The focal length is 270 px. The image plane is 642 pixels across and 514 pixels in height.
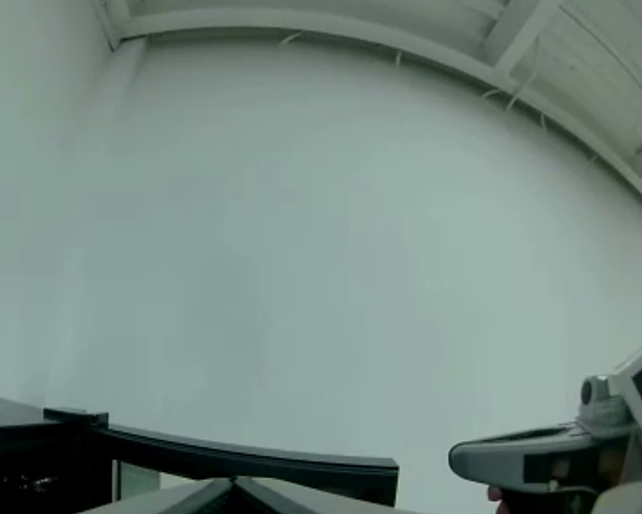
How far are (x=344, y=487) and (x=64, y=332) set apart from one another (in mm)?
843

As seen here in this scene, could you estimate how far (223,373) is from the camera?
0.63 metres

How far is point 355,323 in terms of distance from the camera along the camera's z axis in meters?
0.78

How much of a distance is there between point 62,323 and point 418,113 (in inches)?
63.07

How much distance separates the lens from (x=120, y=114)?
91.7cm

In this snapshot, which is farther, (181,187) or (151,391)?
(181,187)

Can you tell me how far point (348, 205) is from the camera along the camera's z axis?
3.076 ft

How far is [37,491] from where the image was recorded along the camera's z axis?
13.6 centimetres

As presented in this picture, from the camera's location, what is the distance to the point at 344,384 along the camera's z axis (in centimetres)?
70.5

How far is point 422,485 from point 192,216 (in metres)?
1.07

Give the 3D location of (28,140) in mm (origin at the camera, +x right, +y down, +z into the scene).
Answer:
(-800, -435, 524)

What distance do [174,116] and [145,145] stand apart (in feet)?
0.57

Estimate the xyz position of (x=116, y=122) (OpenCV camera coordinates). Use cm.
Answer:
(-74.9, -60.5, 89.7)

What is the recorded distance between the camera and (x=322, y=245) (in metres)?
0.85

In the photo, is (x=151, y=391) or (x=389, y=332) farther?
(x=389, y=332)

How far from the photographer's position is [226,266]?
75.3 cm

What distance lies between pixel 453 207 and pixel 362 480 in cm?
104.1

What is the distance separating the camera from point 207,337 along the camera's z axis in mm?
658

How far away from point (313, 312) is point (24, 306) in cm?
89.2

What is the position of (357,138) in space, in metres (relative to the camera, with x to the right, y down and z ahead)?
(0.147, -0.443, 1.082)

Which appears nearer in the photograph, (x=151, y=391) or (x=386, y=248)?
(x=151, y=391)
